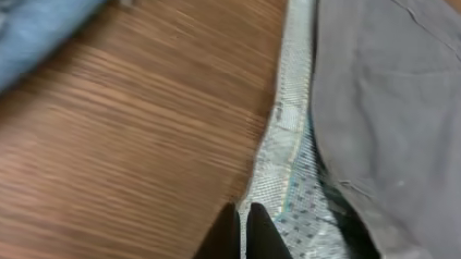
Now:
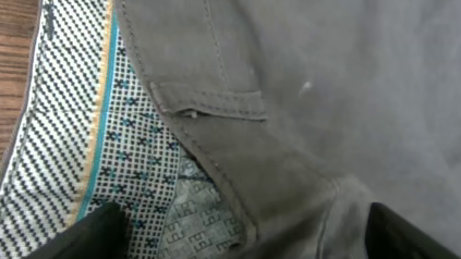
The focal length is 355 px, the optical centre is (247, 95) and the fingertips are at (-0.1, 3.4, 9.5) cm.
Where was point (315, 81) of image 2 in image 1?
[405, 181]
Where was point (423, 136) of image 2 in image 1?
out of view
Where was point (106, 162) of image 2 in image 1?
[290, 199]
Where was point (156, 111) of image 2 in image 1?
[317, 176]
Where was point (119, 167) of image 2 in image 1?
[296, 204]
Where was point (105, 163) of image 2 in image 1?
[290, 200]
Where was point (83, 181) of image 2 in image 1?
[280, 206]
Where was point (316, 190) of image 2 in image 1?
[410, 248]
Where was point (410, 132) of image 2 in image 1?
[457, 232]
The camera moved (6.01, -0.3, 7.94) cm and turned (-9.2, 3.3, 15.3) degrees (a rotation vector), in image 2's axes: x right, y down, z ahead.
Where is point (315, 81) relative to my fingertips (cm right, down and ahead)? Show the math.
Same point in image 1: (405, 181)
Lens distortion: small
With the camera's turn undone = (405, 181) rotated by (9.2, -3.3, -15.3) degrees = (388, 82)
Shift in x = 388 − 315 = 73 px
Pixels from centre = 388 − 247 = 141 px
Depth = (focal length × move right − pixels from centre × move ahead) ÷ shift = (355 × 6.01 − 141 × 7.94) ÷ 73 = (2133.55 − 1119.54) ÷ 73 = 1014.01 ÷ 73 = 13.9 cm
Right of the camera = (x − centre x) × depth ÷ focal length = (315 − 247) × 13.9 ÷ 355 = 2.7 cm
Down from the camera = (y − centre y) × depth ÷ focal length = (81 − 95) × 13.9 ÷ 355 = -0.5 cm
From the fingertips = (right, down, depth) − fingertips = (2.7, -0.5, 13.9) − (-0.1, 3.4, 9.5) = (2.8, -3.9, 4.4) cm
Is that point where the fingertips would close? no
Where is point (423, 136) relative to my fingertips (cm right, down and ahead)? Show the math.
Same point in image 1: out of view, so can't triangulate
Estimated depth ≈ 17.0 cm
Right of the camera = (x − centre x) × depth ÷ focal length = (423 − 247) × 17.0 ÷ 355 = 8.4 cm
Down from the camera = (y − centre y) × depth ÷ focal length = (136 − 95) × 17.0 ÷ 355 = 2.0 cm
From the fingertips = (right, down, depth) − fingertips = (8.4, 2.0, 17.0) − (-0.1, 3.4, 9.5) = (8.5, -1.4, 7.5) cm
Is that point where the fingertips would close? no
